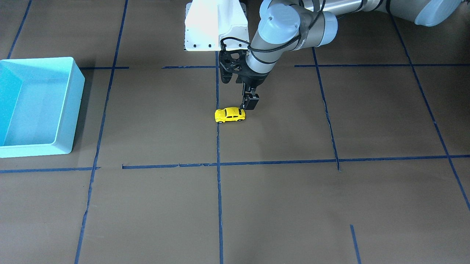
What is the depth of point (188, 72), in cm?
97.7
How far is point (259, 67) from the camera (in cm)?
60.3
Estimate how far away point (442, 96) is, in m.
0.98
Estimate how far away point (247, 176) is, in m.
0.82
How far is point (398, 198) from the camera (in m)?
0.81
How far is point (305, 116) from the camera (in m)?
0.92
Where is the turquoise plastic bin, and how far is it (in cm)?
(41, 99), 89.6 cm
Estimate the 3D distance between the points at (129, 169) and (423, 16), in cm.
95.7
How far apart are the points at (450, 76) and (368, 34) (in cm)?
36.3
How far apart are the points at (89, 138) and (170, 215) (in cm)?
38.2
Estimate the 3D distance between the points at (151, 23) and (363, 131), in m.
0.95
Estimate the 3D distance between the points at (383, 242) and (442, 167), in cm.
35.8
